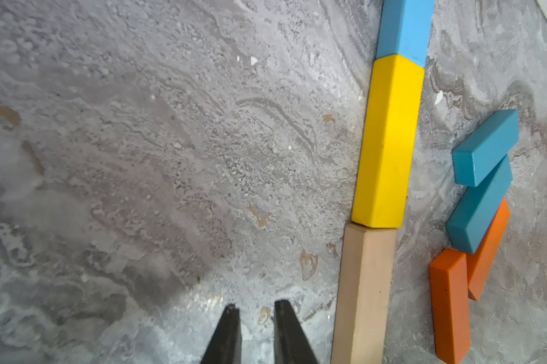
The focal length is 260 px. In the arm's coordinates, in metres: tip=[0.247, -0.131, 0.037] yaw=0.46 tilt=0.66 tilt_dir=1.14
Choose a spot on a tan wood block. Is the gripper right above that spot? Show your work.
Tan wood block: at (364, 304)
Going straight down, the gripper lands at: (230, 282)
Error right in the picture ≈ 0.073 m
Error up in the picture ≈ -0.025 m
Picture right, in the arm's axes = (cos(yaw), sin(yaw)) = (cos(0.46), sin(0.46)) = (0.896, 0.444)
Picture up, in the arm's axes = (-sin(yaw), cos(yaw)) = (-0.444, 0.896)
Move = error right * picture right + error up * picture up = 0.073 * (0.896, 0.444) + (-0.025) * (-0.444, 0.896) = (0.077, 0.010) m
New position = tip + move = (0.247, -0.131) + (0.077, 0.010) = (0.324, -0.121) m
Distance to move = sqrt(0.077^2 + 0.010^2) = 0.078 m
Lined up (within 0.02 m)? 0.078 >= 0.02, so no
